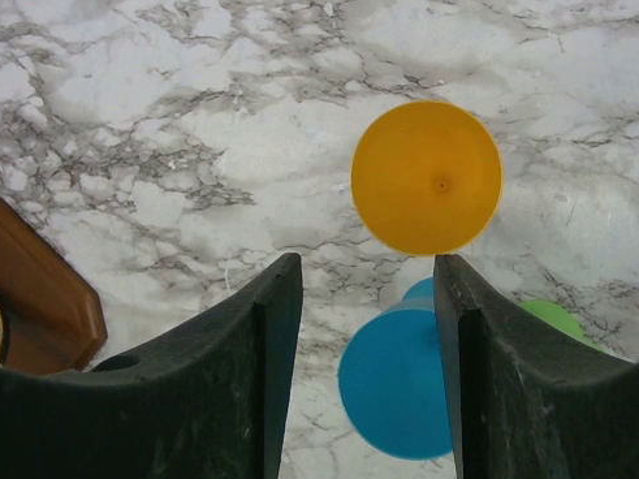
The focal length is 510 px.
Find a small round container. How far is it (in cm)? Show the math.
Pixel: (391, 378)
Opposite edges: (382, 314), (400, 457)
Size in the image = sqrt((400 - 382)^2 + (457 - 314)^2) = 144 px
True size ≈ 7.7 cm
Distance from the camera = focal length * true size / size in the image = 510 * 7.7 / 144 = 27.3 cm
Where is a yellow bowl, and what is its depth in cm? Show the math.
Pixel: (428, 163)
Opposite edges: (427, 102), (427, 254)
Size in the image = 254 - 102 = 152 px
True size ≈ 8.2 cm
Distance from the camera = focal length * true size / size in the image = 510 * 8.2 / 152 = 27.5 cm
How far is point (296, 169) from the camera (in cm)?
45.9
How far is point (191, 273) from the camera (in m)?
0.47
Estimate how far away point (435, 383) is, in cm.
27.0
